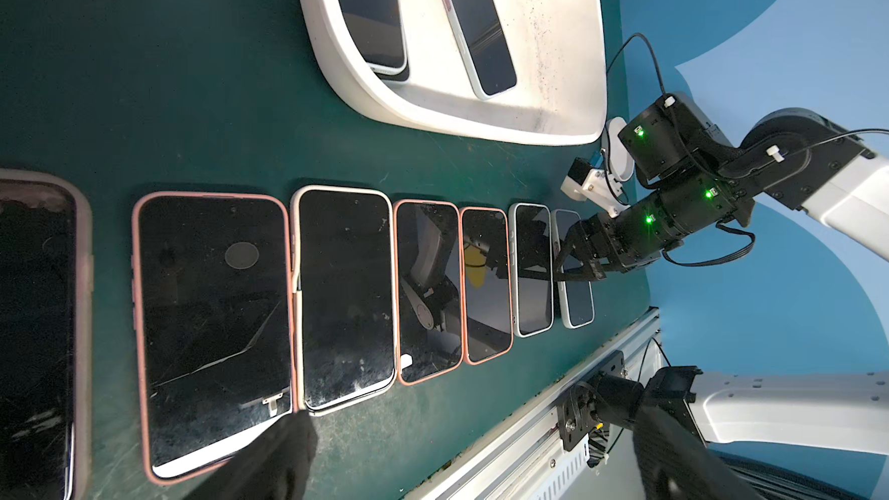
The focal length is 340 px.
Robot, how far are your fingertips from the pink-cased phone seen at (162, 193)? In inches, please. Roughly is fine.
8 inches.
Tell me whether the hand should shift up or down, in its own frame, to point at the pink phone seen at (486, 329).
Down.
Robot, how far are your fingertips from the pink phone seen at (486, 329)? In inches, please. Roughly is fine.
10 inches.
